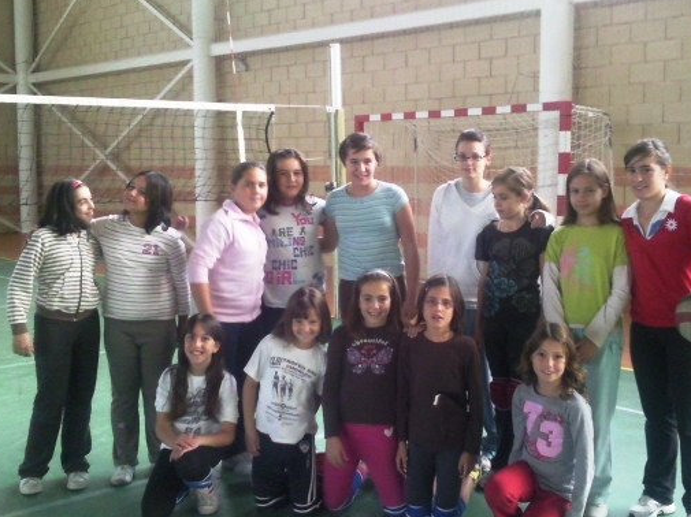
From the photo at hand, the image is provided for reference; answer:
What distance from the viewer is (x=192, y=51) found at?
449 inches

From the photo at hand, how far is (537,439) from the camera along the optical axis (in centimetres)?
297

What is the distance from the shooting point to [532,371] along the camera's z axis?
3.03 metres

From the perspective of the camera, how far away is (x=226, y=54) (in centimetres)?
1110

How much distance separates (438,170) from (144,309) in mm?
5710

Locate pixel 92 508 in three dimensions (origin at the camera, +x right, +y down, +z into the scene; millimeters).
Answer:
(-1044, 1031, 3353)

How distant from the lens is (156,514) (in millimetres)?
3179

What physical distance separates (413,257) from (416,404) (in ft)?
2.51

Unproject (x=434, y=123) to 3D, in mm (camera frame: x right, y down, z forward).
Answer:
(972, -1472, 8715)

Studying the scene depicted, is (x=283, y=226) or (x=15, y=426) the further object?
(x=15, y=426)

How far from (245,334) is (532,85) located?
5306 millimetres

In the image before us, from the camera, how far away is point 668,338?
114 inches

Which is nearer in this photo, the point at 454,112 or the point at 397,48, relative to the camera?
the point at 454,112

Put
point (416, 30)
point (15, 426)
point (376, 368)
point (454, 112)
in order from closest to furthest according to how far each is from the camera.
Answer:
point (376, 368) → point (15, 426) → point (454, 112) → point (416, 30)

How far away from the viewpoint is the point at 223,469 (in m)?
3.75

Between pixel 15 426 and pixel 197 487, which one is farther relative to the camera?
pixel 15 426

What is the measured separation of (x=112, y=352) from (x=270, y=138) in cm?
788

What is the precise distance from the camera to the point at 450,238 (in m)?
3.53

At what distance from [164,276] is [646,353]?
2.00 metres

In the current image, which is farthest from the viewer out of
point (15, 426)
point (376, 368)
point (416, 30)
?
point (416, 30)

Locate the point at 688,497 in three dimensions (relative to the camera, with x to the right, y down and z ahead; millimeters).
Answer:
(1297, 902, 2985)

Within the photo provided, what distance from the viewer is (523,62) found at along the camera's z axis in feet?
26.0

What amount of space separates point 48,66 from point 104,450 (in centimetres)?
1241
